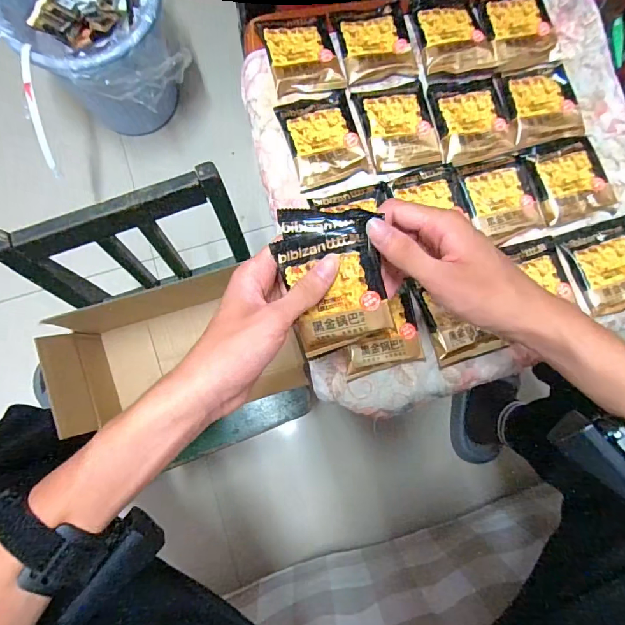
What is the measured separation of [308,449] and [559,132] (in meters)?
0.679

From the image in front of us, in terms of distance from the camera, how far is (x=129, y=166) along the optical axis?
883mm

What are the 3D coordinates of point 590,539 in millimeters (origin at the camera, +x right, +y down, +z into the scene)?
(270, 222, 398)

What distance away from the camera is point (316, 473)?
2.717 ft

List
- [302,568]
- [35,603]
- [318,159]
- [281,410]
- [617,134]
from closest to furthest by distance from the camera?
[35,603]
[318,159]
[617,134]
[281,410]
[302,568]

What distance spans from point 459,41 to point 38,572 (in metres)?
0.573

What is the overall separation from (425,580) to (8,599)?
52.4 centimetres

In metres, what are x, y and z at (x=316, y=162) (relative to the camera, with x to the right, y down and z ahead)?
(0.004, -0.149, 0.406)

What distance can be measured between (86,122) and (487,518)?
1088 millimetres

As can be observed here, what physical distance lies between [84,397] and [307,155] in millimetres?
389

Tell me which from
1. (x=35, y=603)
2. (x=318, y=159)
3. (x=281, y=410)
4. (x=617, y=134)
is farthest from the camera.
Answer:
(x=281, y=410)

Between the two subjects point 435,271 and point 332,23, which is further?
point 332,23

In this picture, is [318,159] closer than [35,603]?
No

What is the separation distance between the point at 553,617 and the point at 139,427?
1.387ft

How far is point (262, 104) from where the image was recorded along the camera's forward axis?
0.426 meters

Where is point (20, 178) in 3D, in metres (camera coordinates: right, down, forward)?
(-0.951, -0.438, 1.328)

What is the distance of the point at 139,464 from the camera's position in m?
0.254

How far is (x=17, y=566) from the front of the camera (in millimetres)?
229

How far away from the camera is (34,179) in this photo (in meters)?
1.363

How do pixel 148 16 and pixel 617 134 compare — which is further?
pixel 148 16

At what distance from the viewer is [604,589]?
374 mm

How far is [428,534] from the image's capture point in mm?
701

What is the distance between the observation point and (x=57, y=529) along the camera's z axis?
0.774 ft
